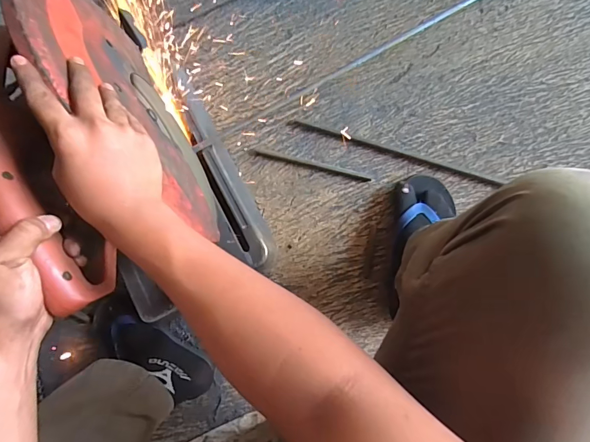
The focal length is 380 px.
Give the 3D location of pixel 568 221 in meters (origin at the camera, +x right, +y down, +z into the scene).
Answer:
(0.146, 0.000, 0.205)

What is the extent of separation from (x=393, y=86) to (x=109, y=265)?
1.864 ft

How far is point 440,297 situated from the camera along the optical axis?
26.7 cm

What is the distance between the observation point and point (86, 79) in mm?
328

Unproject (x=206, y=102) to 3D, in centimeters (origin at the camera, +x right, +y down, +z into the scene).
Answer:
(-17.4, -23.2, 75.7)

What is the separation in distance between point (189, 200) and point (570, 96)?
66.0 cm

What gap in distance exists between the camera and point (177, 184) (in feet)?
1.407

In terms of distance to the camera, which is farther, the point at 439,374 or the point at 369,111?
the point at 369,111

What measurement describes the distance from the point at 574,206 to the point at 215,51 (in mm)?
708

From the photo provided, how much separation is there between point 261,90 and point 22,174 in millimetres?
492

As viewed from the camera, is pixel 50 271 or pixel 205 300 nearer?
pixel 205 300

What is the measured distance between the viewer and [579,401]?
0.691 feet

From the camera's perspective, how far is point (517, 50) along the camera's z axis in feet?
2.233

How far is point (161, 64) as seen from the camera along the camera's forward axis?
0.676m

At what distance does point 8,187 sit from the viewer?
1.048 ft

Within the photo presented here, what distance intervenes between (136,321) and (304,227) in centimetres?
33.6

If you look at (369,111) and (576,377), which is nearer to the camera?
(576,377)

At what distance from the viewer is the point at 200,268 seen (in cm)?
28.9

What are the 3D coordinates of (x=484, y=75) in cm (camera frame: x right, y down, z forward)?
(33.7, -26.0, 68.5)

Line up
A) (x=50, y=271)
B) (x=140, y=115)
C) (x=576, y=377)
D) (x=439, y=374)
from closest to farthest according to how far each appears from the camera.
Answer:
(x=576, y=377)
(x=439, y=374)
(x=50, y=271)
(x=140, y=115)

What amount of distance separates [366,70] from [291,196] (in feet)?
0.897

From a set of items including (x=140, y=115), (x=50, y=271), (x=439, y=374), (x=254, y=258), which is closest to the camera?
(x=439, y=374)

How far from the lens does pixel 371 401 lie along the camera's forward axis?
22.5cm
